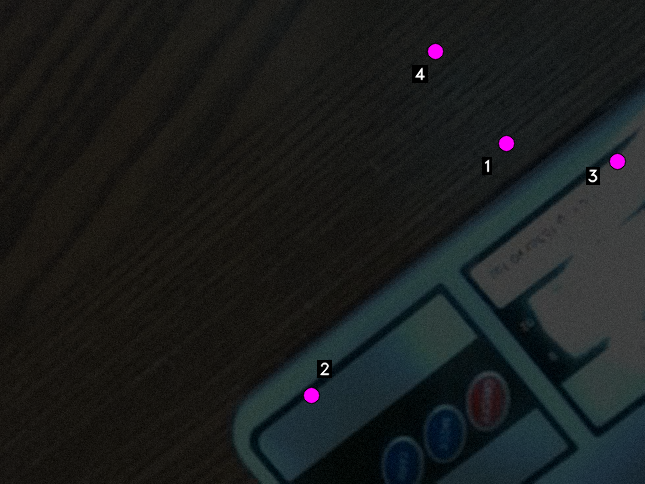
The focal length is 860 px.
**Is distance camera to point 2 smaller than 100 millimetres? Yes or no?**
no

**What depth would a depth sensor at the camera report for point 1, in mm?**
214 millimetres

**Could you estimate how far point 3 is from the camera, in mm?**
195 millimetres

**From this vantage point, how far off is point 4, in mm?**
211 millimetres

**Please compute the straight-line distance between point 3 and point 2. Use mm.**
98 millimetres

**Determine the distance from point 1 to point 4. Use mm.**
29 millimetres

